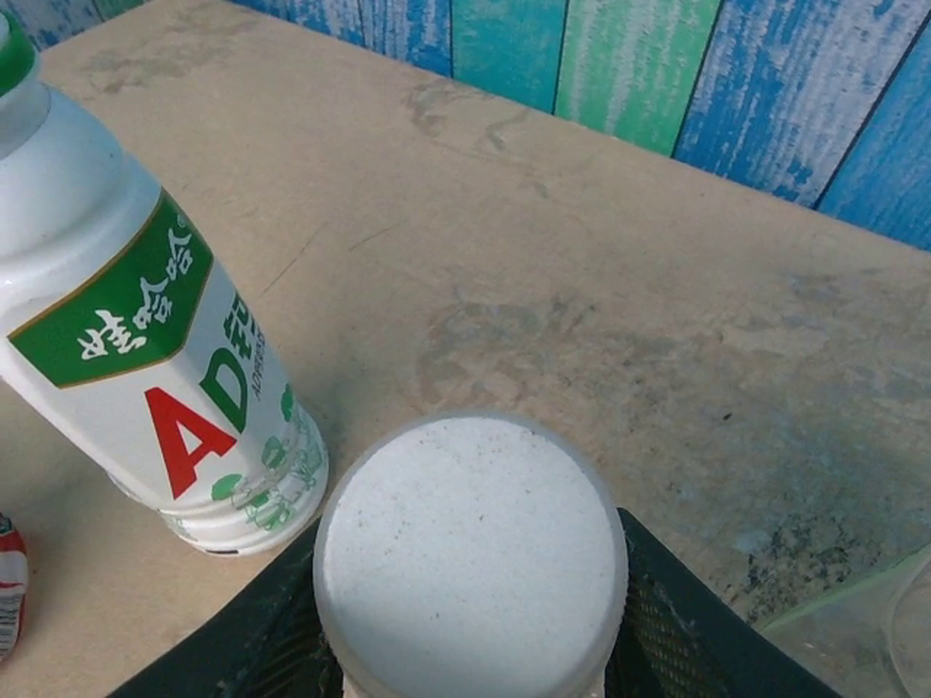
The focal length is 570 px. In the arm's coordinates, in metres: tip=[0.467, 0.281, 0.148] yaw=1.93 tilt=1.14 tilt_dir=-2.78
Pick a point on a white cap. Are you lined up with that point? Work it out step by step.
White cap: at (469, 559)
Going straight down, the gripper lands at: (474, 539)
Error right in the image: about -0.001 m
Error up in the image: about -0.010 m
Image right, in the arm's axes = (cos(yaw), sin(yaw)) = (cos(1.93), sin(1.93)) = (-0.352, 0.936)
Image up, in the arm's axes = (-sin(yaw), cos(yaw)) = (-0.936, -0.352)
Move = error right * image right + error up * image up = -0.001 * (-0.352, 0.936) + (-0.010) * (-0.936, -0.352) = (0.010, 0.003) m
Target = tip + move = (0.467, 0.281) + (0.010, 0.003) = (0.477, 0.284) m
Distance to move = sqrt(0.010^2 + 0.003^2) = 0.010 m
Lined up (within 0.02 m)? 0.010 < 0.02, so yes
